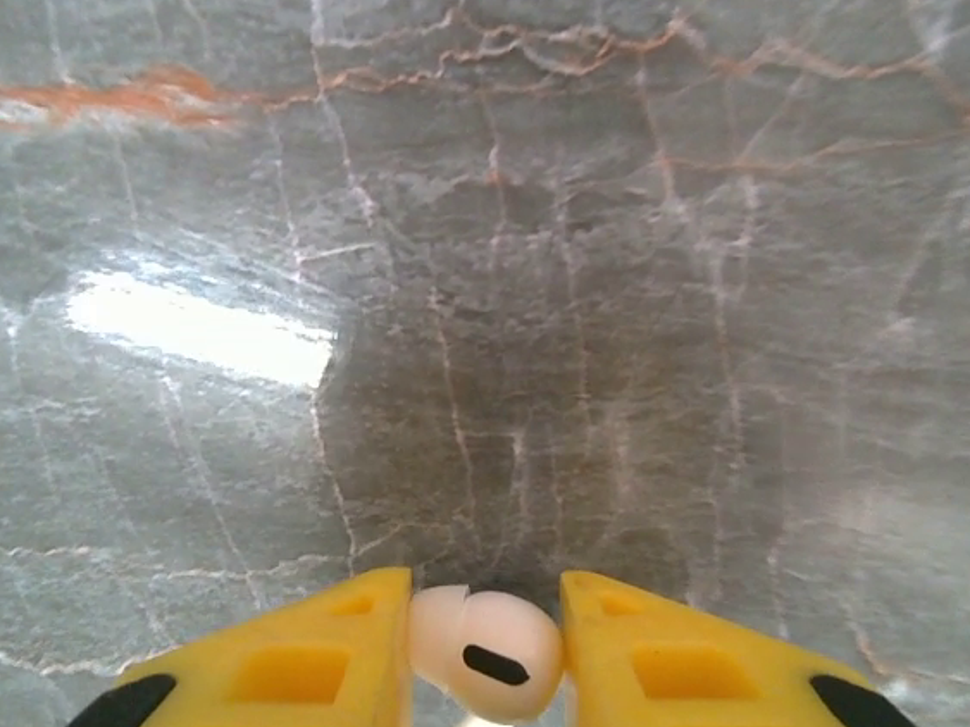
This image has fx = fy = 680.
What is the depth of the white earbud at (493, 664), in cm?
8.2
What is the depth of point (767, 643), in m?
0.07
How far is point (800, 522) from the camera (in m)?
0.09
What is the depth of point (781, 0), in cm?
6.7
